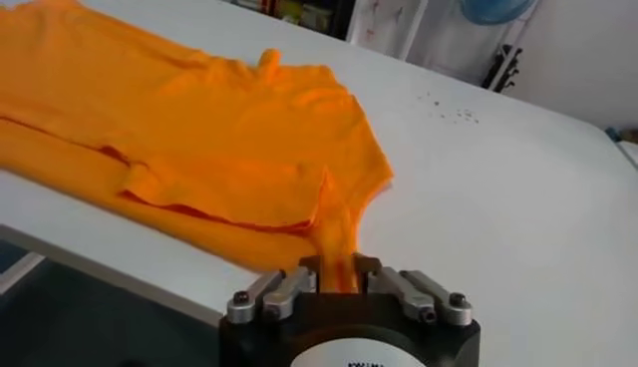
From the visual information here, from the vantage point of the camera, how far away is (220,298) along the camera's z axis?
22.9cm

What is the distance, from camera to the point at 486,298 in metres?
0.28

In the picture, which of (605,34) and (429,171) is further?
(605,34)

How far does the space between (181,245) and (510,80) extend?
186.1 centimetres

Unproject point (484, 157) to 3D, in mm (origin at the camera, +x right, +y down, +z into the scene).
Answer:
(227, -42, 460)

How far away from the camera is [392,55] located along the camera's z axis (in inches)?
61.03

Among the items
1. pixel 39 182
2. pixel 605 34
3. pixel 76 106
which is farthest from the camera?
pixel 605 34

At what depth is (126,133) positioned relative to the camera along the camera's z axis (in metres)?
0.33

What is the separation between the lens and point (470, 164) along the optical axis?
43.7 centimetres

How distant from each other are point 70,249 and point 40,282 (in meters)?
0.87

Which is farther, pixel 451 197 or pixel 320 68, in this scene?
pixel 320 68

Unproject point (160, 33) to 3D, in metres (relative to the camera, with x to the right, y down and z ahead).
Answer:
(-0.253, -0.240, 0.512)

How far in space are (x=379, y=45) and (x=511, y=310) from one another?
58.28 inches

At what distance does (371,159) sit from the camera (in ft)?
1.22

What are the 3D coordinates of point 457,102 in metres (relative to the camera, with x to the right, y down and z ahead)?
(0.235, -0.149, 0.576)

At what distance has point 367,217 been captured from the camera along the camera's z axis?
32.0cm

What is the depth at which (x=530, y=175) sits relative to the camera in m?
0.45

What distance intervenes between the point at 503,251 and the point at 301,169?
21.9 cm

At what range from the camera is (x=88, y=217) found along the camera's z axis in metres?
0.25

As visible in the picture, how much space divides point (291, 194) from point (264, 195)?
0.97 inches

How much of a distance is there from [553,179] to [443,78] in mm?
289

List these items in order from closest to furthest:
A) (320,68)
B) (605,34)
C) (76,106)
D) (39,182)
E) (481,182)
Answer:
(39,182) < (76,106) < (481,182) < (320,68) < (605,34)
